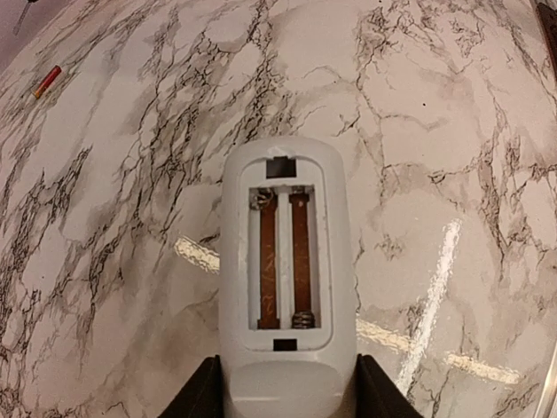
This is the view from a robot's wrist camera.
- need distance the point at (x=488, y=363) to the point at (x=75, y=388)
(in cm) No need to be exact. Number only.
= 27
- Hey, which is nearer the camera, the point at (x=462, y=239) or the point at (x=282, y=364)?
= point at (x=282, y=364)
- How far is the point at (x=108, y=409) located from the point at (x=282, y=364) (cm)? No need to be exact. Number only.
= 15
